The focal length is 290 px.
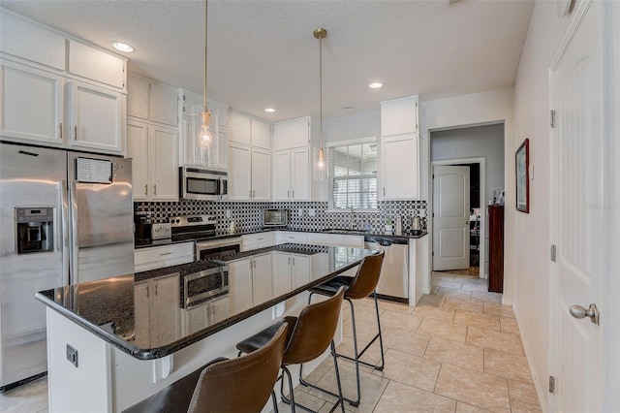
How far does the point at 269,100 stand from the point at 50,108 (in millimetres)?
2347

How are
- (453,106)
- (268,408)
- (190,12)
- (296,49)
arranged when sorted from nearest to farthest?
(268,408)
(190,12)
(296,49)
(453,106)

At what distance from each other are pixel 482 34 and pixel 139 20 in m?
2.78

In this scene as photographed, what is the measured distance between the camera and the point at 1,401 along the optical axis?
77.5 inches

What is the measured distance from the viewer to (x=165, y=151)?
3.45 metres

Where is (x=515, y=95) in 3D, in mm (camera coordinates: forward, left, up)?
(3318, -2375, 1279)

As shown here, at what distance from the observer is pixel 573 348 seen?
1274 millimetres

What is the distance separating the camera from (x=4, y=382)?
207 centimetres

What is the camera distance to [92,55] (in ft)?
8.34

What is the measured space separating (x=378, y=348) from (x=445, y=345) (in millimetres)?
626

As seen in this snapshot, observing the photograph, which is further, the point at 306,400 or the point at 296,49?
the point at 296,49

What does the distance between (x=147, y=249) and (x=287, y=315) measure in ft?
6.00

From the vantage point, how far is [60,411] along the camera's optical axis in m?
1.30

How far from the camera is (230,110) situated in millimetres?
4277

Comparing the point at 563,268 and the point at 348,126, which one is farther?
the point at 348,126

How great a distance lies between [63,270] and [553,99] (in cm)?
357

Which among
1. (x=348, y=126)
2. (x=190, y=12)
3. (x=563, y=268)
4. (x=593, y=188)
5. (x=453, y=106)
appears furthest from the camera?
(x=348, y=126)

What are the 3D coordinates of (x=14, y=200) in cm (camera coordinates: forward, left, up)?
(209, 215, 5)

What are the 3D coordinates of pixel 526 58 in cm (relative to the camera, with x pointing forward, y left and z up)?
(248, -187, 127)

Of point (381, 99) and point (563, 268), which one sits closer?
point (563, 268)

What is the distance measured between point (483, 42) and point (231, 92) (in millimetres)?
2803

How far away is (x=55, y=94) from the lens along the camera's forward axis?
234 cm

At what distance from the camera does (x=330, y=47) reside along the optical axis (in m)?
2.61
